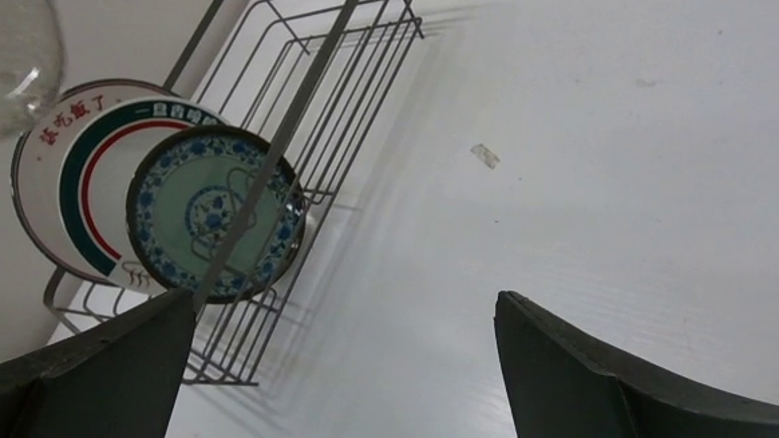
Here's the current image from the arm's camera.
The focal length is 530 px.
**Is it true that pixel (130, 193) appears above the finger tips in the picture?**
yes

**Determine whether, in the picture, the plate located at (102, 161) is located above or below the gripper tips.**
above

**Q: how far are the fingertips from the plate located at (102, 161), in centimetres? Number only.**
39.1

